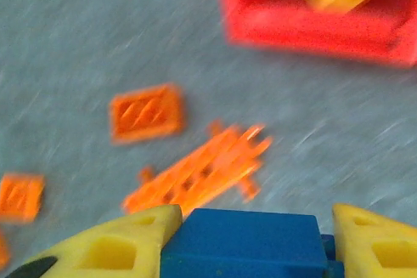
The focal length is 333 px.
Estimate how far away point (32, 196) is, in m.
0.262
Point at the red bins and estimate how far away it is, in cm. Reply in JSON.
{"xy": [322, 35], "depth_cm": 20.2}
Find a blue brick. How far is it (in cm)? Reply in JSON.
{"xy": [246, 253], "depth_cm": 7.2}
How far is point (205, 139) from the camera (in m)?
0.246
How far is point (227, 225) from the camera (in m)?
0.085
